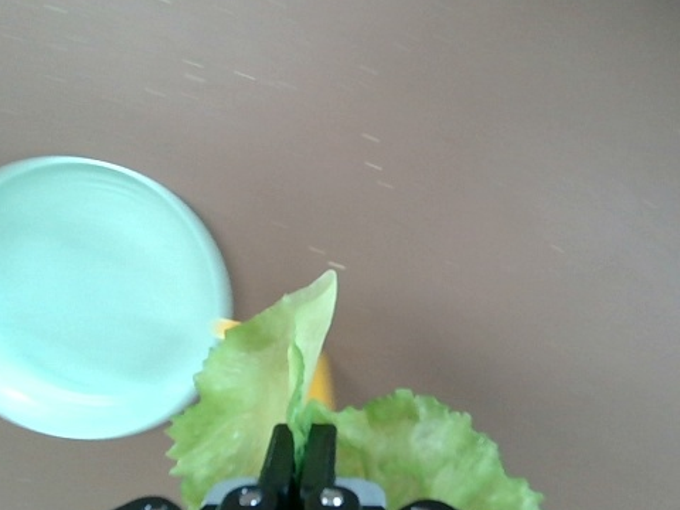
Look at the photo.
The spot at pixel [78, 193] appears at a camera distance of 37.5 cm.
Of the spot at pixel [339, 24] and the lettuce leaf located at [420, 462], the one farther from the camera is the spot at pixel [339, 24].
In this image, the depth of the spot at pixel [582, 441] is roughly 44.2 cm.
The spot at pixel [568, 404] appears at a camera distance of 43.5 cm.
The camera is separated from the spot at pixel [475, 126] by 39.3 cm.
